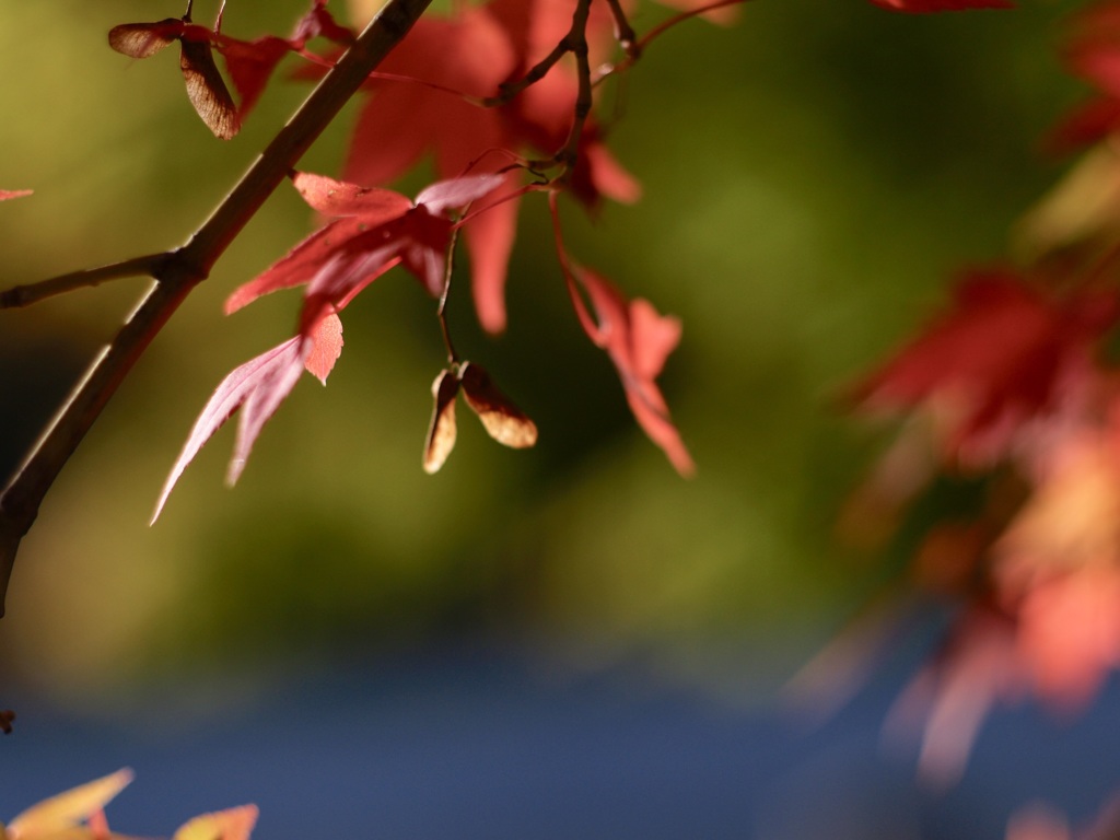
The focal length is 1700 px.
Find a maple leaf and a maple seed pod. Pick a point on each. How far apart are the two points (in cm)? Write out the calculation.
Maple leaf: pixel (369, 237), depth: about 24.8 cm
Maple seed pod: pixel (441, 422), depth: about 24.7 cm
Offset across the image: about 2.9 cm
Depth offset = 24.8 - 24.7 = 0.1 cm
Total distance = sqrt(offset across the image^2 + depth offset^2) = sqrt(2.9^2 + 0.1^2) = 2.9 cm
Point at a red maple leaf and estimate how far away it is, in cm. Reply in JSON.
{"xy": [634, 353], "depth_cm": 30.7}
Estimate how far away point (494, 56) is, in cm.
33.2
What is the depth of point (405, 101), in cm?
32.8
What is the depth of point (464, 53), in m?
0.334
